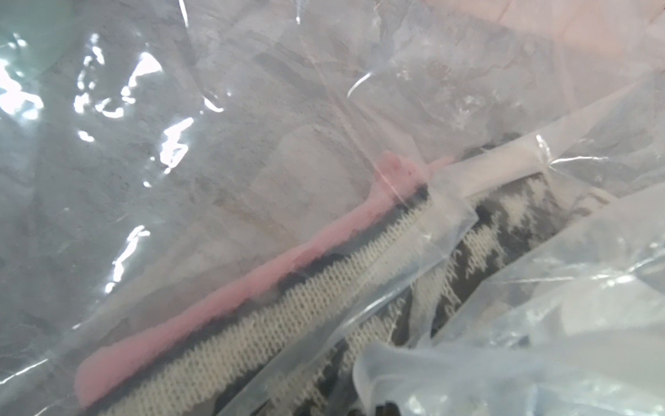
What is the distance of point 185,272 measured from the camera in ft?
0.65

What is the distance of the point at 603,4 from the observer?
12.54 inches

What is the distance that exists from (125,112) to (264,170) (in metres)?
0.08

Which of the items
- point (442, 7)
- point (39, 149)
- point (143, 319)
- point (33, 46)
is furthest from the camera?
point (442, 7)

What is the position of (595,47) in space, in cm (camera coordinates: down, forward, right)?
(-15.2, 35.3, 26.7)

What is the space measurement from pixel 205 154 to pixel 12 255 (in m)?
0.09

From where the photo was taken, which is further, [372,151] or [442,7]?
[442,7]

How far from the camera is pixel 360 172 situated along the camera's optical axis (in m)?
0.23

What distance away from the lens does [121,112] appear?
226mm

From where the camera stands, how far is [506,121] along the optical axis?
10.75 inches

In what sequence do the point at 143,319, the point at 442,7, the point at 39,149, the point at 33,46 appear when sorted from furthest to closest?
the point at 442,7, the point at 33,46, the point at 39,149, the point at 143,319

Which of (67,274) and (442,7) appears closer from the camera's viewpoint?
(67,274)

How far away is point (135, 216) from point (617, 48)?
0.44 m

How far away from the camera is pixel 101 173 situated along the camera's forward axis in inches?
8.29

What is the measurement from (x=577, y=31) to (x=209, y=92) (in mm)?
343

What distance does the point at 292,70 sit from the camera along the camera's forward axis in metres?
0.26

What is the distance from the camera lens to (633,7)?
0.32 m

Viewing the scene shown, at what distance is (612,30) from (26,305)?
478mm

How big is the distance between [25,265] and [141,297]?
0.05m

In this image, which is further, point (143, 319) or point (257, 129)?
point (257, 129)

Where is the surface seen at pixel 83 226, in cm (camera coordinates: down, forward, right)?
(0.8, 19.9, -11.9)

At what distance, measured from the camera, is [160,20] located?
0.26m

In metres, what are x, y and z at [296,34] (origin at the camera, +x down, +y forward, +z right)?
(-0.115, 0.271, -0.024)
